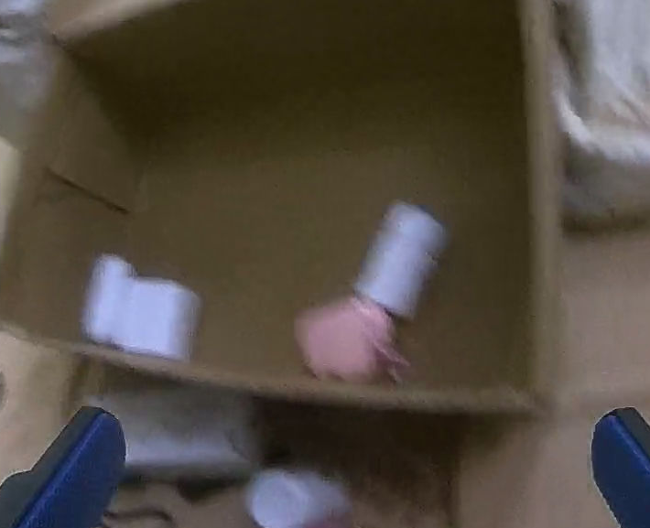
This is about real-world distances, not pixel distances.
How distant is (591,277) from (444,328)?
0.076 metres

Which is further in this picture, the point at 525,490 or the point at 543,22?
the point at 525,490

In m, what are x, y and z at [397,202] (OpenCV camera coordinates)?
(0.038, -0.032, 0.291)

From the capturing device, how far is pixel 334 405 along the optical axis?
264 millimetres

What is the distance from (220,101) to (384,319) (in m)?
0.201

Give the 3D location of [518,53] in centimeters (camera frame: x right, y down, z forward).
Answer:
(10.0, -11.0, 26.6)

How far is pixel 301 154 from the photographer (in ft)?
1.076

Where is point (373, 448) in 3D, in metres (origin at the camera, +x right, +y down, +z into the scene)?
(0.022, 0.085, 0.248)

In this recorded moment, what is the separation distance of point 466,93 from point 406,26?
53 mm

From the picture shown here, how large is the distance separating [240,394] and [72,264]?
0.150 metres

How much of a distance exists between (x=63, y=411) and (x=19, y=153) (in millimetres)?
164

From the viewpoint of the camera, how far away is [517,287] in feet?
0.821

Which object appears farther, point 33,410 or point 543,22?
point 33,410

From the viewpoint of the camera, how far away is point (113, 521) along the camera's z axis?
0.279 m

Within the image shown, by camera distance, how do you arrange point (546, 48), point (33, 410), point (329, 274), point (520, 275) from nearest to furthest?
point (546, 48) → point (520, 275) → point (329, 274) → point (33, 410)

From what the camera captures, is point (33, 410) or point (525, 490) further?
point (33, 410)

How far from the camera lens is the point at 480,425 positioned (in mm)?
235

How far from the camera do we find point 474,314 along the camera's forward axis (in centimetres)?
25.5

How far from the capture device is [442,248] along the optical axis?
0.895ft

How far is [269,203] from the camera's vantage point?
1.073ft

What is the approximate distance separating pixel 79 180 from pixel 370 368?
8.57 inches

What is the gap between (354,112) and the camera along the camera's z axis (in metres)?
0.319

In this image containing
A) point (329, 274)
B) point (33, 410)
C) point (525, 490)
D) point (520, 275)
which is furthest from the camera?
point (33, 410)
